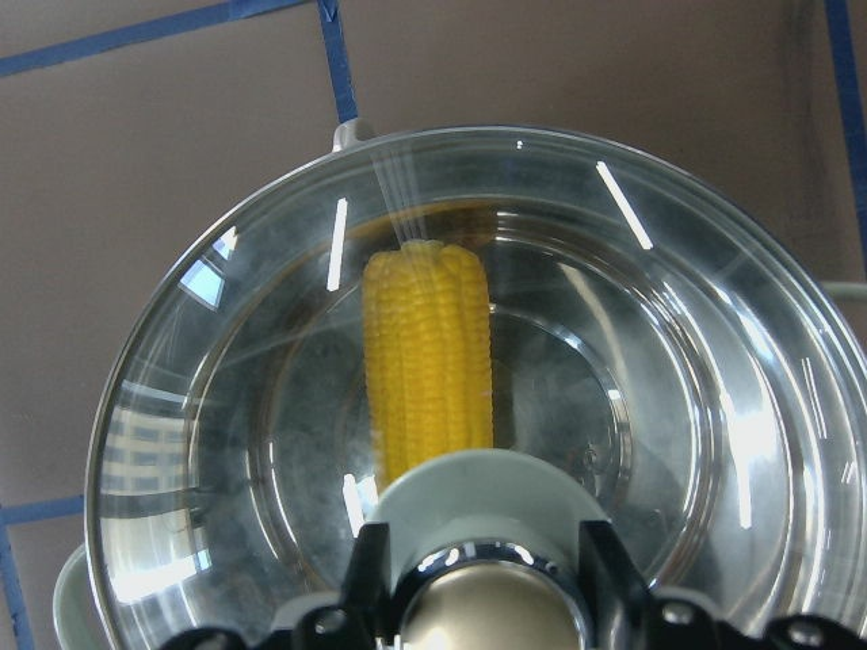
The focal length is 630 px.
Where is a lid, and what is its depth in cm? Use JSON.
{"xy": [675, 366], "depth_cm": 23.6}
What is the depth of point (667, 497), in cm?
25.4
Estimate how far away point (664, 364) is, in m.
0.240
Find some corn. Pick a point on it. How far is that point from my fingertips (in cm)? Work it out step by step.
Where the fingertips would meet: pixel (484, 556), depth ≈ 16.0 cm
Corn: pixel (423, 290), depth ≈ 22.5 cm
Ahead = object depth - fingertip depth = 22.5 - 16.0 = 6.5 cm
Right of the fingertips ≈ -1.7 cm
Down from the fingertips ≈ -7.1 cm
Straight-line distance = √(ahead² + right² + down²) = √(6.5² + (-1.7)² + (-7.1)²) = 9.8 cm
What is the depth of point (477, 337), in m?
0.232
